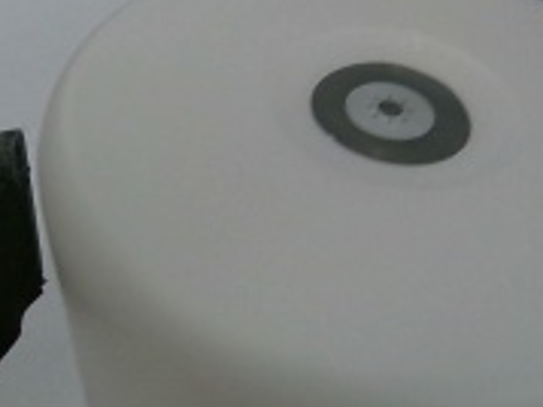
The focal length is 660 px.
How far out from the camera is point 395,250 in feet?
0.22

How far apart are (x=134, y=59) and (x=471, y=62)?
0.04m

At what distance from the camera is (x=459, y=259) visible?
67 millimetres

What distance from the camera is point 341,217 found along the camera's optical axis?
6.6cm

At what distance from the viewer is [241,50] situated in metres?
0.07

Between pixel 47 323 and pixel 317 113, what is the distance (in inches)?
5.64

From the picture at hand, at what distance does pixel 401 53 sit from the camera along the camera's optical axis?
0.07 metres

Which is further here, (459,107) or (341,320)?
(459,107)

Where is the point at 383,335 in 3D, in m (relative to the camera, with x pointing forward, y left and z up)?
(0.062, -0.010, -0.012)

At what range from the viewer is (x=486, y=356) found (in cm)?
6.1

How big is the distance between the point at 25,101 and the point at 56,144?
0.697 feet

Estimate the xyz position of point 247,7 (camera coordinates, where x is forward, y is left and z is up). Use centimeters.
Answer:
(7.9, 0.3, 2.4)

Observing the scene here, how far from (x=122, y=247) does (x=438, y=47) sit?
0.04 metres

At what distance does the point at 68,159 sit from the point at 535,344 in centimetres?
4.8

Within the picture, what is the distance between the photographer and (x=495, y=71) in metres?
0.07

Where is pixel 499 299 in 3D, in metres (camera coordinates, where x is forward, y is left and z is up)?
(0.065, -0.022, -0.009)

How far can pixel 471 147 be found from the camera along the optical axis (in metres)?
0.08

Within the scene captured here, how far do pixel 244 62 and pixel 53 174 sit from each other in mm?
31

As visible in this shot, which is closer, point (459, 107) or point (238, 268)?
point (238, 268)

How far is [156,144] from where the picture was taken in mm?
76

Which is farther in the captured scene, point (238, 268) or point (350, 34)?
point (350, 34)
